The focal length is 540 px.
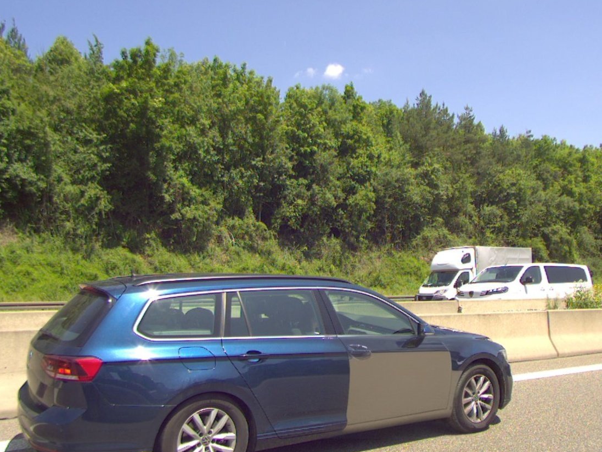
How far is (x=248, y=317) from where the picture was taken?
5.45 m

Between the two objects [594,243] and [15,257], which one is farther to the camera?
[594,243]

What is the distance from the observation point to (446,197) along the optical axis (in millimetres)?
53086

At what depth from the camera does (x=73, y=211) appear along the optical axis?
3341cm

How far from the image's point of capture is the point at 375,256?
46.5 metres

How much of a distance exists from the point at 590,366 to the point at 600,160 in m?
72.7

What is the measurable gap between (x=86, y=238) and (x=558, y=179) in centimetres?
5186

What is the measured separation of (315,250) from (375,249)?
6305 mm

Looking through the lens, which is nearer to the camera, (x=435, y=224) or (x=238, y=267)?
(x=238, y=267)

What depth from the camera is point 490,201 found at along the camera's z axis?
2138 inches

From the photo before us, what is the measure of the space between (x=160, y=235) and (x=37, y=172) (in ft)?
28.7

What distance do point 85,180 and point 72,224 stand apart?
4188 mm

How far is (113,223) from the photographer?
35125 mm

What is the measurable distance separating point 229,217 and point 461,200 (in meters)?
27.2

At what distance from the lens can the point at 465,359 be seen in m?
5.07

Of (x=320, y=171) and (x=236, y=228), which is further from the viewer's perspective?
(x=320, y=171)

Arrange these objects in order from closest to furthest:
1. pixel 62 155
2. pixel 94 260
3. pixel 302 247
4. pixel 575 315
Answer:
pixel 575 315 < pixel 94 260 < pixel 62 155 < pixel 302 247

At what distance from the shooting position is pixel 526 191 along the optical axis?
5734 cm

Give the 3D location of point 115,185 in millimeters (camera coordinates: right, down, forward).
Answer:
(-12784, -2621, 37196)

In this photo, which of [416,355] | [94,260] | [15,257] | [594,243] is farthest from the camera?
[594,243]

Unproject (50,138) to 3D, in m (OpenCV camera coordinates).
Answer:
(-15.09, -5.03, 32.74)

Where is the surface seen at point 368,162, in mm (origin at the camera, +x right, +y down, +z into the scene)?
(5616, -5069, 45897)

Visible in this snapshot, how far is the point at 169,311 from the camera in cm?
456
